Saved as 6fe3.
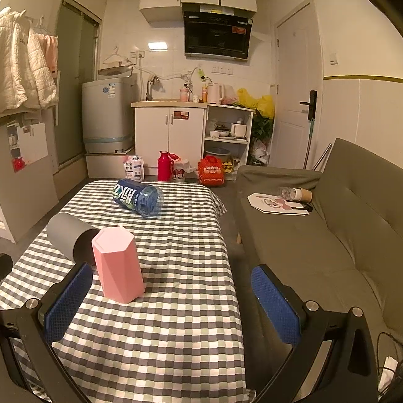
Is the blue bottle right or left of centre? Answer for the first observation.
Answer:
left
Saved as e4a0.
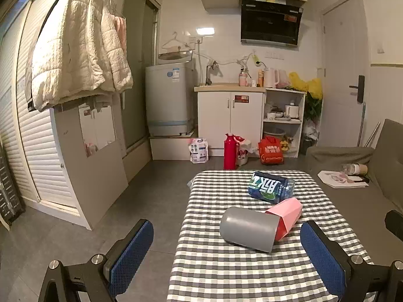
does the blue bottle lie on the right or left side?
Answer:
right
